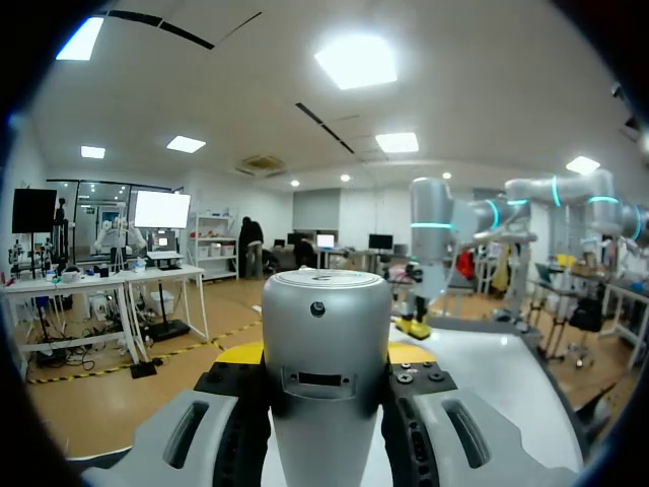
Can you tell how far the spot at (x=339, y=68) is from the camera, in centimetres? Relative to the camera, the spot at (x=339, y=68) sits at a depth of 137.7 cm.
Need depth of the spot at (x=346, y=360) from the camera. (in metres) From where the picture was taken, the spot at (x=346, y=360) is about 0.069 m away.
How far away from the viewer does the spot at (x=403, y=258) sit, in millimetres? The spot at (x=403, y=258) sits 4901 mm from the camera.
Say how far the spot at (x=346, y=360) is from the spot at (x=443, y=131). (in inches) As the crow flies, the spot at (x=346, y=360) to the spot at (x=443, y=131) is 129.3 in.
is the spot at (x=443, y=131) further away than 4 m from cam no
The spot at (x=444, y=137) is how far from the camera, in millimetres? The depth of the spot at (x=444, y=137) is 2520 mm.
